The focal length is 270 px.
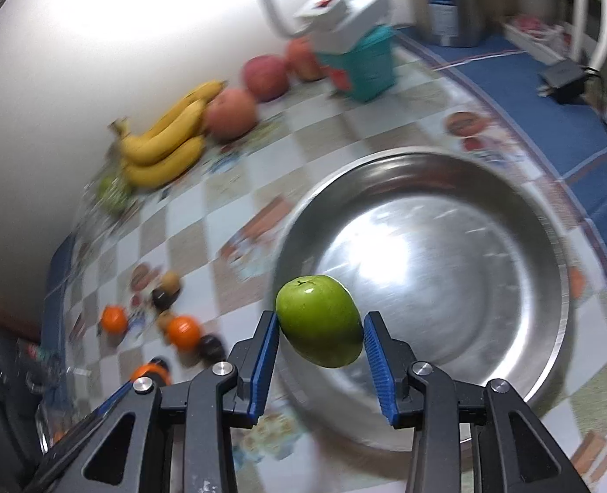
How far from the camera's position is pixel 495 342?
0.498ft

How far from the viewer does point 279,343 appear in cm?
19.0

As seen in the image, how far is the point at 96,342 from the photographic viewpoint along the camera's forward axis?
32.1cm

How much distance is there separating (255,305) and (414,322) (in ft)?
0.456

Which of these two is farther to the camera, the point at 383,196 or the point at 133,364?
the point at 133,364

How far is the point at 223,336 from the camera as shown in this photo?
240 millimetres

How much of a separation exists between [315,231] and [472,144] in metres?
0.184

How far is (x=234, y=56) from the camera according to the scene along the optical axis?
1.162ft

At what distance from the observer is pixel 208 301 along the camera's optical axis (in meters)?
0.262

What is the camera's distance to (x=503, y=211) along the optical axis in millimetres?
173

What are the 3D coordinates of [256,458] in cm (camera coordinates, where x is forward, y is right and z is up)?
(18.0, -4.5, -18.7)

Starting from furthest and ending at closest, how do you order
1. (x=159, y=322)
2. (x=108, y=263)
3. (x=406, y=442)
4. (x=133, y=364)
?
(x=108, y=263) → (x=133, y=364) → (x=159, y=322) → (x=406, y=442)

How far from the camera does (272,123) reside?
0.338 metres

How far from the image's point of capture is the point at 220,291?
26.1cm

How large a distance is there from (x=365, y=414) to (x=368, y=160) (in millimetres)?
203

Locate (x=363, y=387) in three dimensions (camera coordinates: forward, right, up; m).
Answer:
(0.177, 0.044, -0.106)

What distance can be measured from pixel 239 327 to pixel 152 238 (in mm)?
205

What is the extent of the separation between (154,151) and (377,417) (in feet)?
1.389

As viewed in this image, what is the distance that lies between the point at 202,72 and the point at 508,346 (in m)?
0.540

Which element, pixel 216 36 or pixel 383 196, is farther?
pixel 216 36

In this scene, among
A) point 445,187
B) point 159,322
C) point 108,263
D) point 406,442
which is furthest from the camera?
point 108,263

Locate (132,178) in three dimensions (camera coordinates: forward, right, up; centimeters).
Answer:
(37.2, -28.6, 11.3)

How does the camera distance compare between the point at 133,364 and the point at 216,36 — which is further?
the point at 216,36
